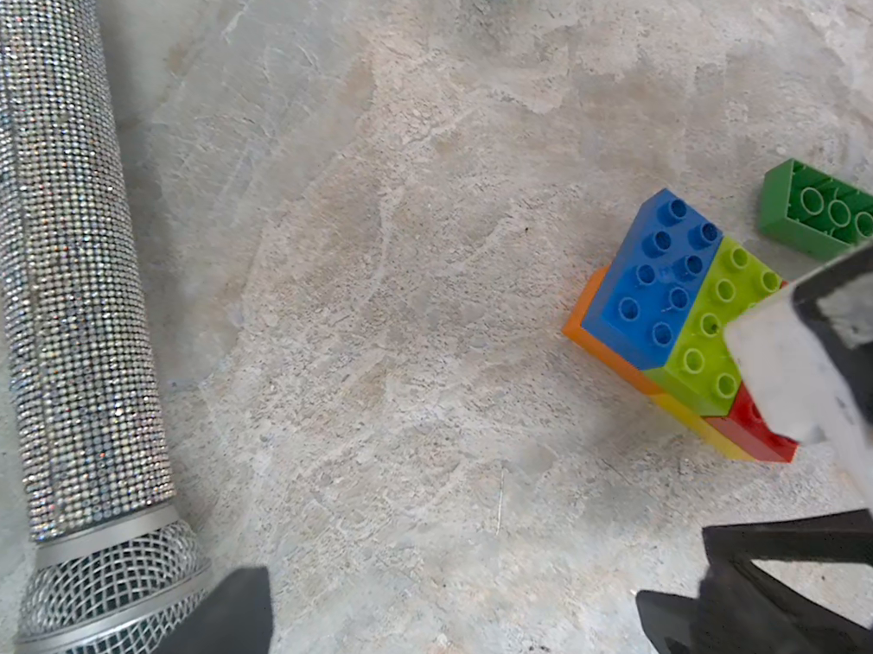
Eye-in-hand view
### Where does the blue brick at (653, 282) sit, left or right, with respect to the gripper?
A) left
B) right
B

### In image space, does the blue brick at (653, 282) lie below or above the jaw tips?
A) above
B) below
A

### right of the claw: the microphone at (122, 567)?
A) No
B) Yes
A

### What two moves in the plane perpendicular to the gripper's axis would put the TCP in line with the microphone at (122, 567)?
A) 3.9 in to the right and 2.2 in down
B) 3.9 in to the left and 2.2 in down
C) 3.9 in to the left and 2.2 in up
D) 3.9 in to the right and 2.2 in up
B

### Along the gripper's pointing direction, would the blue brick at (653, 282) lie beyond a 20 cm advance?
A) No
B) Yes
A

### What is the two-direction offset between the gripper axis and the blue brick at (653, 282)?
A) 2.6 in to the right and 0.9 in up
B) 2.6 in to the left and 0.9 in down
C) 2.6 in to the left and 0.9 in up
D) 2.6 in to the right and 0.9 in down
D

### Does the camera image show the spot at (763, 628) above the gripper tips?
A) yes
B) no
B

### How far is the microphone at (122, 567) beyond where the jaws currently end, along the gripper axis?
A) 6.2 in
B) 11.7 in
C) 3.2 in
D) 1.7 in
D

